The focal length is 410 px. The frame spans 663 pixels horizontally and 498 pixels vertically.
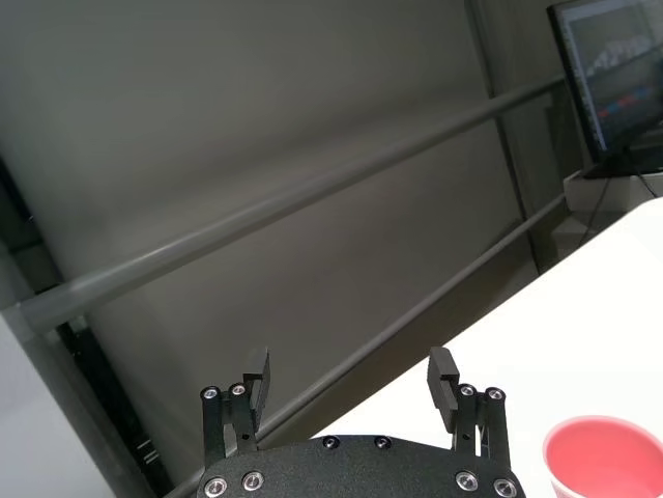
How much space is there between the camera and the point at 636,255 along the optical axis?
56.6 centimetres

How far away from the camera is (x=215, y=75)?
33.07 inches

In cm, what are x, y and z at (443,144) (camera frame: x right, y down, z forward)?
(34.6, -30.9, 120.8)

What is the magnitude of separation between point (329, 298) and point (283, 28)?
25.05 inches

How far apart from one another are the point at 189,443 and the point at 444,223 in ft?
2.894

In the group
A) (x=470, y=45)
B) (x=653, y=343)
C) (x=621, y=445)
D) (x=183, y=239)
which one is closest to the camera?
(x=621, y=445)

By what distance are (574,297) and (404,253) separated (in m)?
0.614

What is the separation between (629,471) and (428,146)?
72.2cm

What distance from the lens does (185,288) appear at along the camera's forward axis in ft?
2.658

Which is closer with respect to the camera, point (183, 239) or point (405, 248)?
point (183, 239)

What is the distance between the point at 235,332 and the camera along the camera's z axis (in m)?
0.868

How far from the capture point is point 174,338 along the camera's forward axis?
802 mm

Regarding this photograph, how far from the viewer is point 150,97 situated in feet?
2.536

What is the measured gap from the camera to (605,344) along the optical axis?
1.398 ft

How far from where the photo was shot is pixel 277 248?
915 millimetres

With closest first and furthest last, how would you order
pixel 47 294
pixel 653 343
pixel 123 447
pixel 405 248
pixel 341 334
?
1. pixel 653 343
2. pixel 47 294
3. pixel 123 447
4. pixel 341 334
5. pixel 405 248

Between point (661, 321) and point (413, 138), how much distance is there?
539mm

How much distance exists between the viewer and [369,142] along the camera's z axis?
106.5cm

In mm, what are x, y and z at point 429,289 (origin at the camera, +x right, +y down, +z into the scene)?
(297, 122, 1191)

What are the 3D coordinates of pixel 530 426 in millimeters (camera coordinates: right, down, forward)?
(183, 161, 363)

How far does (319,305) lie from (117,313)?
1.434ft

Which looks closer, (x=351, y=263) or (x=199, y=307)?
(x=199, y=307)

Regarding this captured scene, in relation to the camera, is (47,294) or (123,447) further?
(123,447)
